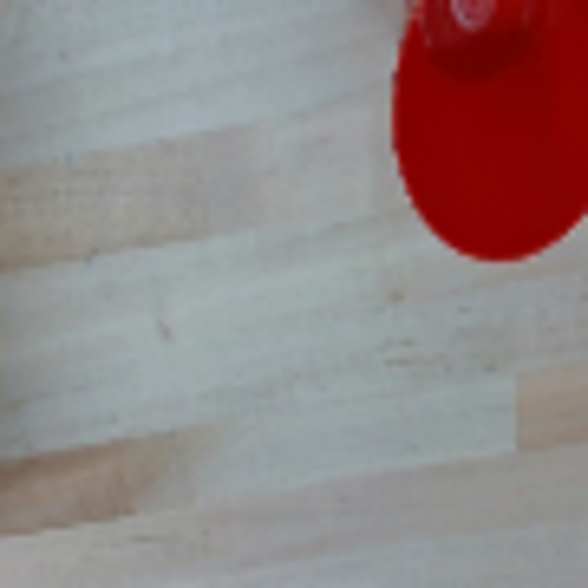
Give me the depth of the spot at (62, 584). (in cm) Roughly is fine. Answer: 43
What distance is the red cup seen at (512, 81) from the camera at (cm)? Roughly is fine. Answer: 33
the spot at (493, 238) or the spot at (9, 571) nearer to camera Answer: spot at (493, 238)
